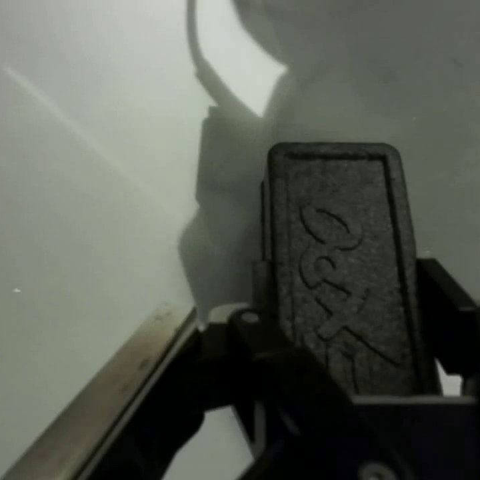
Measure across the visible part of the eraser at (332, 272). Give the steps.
Physical size ≈ 4.7 cm
Edges: (270, 283), (415, 258)
Size in pixels = √((415 - 270)² + (283 - 258)²) = 147 px
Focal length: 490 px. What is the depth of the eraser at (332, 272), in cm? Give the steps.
Depth = focal length × physical size / size in pixels = 490 × 4.7 / 147 = 15.7 cm
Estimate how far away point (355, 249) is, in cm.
15.6
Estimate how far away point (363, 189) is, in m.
0.167
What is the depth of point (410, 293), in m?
0.149
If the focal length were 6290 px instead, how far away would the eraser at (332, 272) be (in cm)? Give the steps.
Depth = focal length × physical size / size in pixels = 6290 × 4.7 / 147 = 201.1 cm
